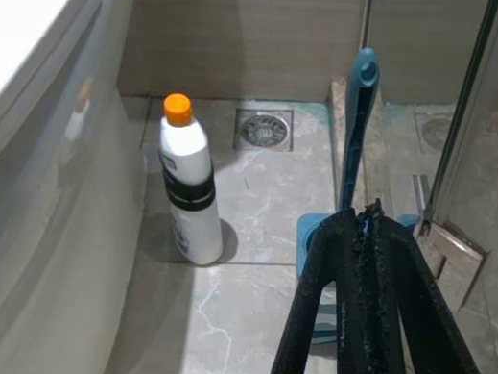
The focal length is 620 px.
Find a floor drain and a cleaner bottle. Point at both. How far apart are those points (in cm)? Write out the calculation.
Floor drain: pixel (265, 134), depth ≈ 106.2 cm
Cleaner bottle: pixel (184, 138), depth ≈ 72.5 cm
Offset in the image plane ≈ 10.8 cm
Depth offset = 106.2 − 72.5 = 33.7 cm
Total distance = √(offset in the image plane² + depth offset²) = √(10.8² + 33.7²) = 35.4 cm
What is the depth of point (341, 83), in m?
1.030
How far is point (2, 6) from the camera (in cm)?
51.8
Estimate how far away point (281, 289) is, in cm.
86.8
